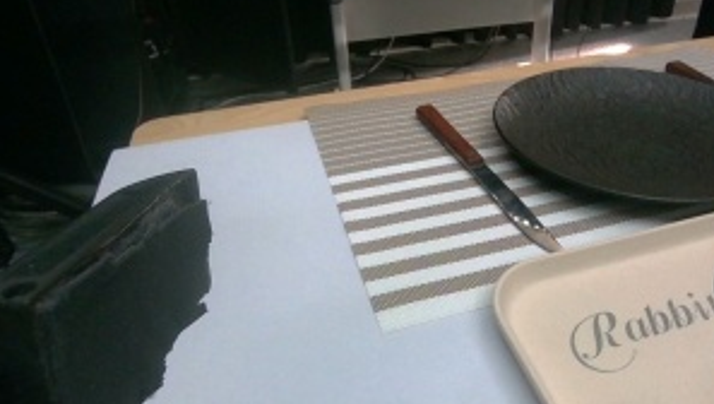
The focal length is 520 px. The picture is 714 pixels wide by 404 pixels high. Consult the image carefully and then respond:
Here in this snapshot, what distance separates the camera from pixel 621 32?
93.58 inches

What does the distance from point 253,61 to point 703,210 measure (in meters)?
1.70

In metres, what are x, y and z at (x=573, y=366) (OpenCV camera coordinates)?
(0.097, 0.074, 0.229)

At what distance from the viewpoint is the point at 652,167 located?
13.33 inches

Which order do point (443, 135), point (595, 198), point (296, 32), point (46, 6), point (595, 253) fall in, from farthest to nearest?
point (296, 32) > point (46, 6) > point (443, 135) > point (595, 198) > point (595, 253)

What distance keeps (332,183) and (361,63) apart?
6.318ft

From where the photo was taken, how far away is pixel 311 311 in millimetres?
278

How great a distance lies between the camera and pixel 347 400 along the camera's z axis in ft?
0.77

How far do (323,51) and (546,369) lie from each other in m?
2.18

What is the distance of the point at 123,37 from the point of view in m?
1.35

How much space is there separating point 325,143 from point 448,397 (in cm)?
24.4

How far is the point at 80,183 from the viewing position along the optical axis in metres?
1.45

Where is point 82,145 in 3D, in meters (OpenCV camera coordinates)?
(-0.691, -0.146, 1.400)

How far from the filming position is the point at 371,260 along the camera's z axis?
0.30m

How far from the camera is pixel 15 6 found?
119.9 centimetres

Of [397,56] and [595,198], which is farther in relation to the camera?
[397,56]

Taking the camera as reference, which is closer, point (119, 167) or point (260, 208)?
point (260, 208)

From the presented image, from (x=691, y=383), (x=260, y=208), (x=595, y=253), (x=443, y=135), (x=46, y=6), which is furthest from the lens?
(x=46, y=6)

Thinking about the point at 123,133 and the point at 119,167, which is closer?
the point at 119,167

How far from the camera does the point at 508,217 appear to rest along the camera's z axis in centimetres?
32.3

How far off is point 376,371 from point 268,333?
2.36 inches

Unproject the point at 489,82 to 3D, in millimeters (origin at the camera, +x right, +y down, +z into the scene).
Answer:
(136, -122, 518)

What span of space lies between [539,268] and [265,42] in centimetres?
162.3
